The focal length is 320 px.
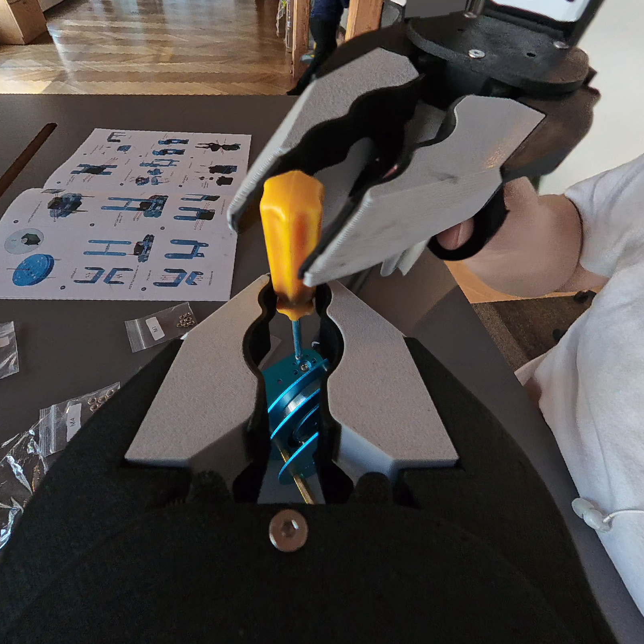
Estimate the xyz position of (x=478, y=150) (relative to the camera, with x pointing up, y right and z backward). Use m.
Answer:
(0.052, 0.046, -0.098)

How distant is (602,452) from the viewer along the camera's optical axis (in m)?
0.255

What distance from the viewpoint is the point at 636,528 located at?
0.751 ft

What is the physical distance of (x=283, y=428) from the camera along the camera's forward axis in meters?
0.180

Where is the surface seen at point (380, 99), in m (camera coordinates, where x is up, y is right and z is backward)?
(0.081, 0.020, -0.115)

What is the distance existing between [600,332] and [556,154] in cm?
22.8

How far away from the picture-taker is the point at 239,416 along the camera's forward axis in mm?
72

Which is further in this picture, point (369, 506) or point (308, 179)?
point (308, 179)

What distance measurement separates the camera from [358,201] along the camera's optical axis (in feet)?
0.272

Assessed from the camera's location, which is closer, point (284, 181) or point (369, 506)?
point (369, 506)

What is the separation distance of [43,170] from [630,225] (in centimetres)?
71.0

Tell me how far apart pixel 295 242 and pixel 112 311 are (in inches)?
12.12

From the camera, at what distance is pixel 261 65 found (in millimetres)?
4273

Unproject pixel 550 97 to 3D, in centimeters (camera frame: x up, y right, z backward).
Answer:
(8.2, 8.2, -12.0)

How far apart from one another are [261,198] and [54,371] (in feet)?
0.977

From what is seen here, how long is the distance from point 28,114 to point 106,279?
0.531 metres

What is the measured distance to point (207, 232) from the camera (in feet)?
1.308

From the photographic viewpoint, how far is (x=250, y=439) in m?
0.072

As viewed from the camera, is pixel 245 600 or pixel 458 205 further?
pixel 458 205

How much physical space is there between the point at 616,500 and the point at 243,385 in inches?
11.31

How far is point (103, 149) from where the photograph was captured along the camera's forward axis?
50.4cm
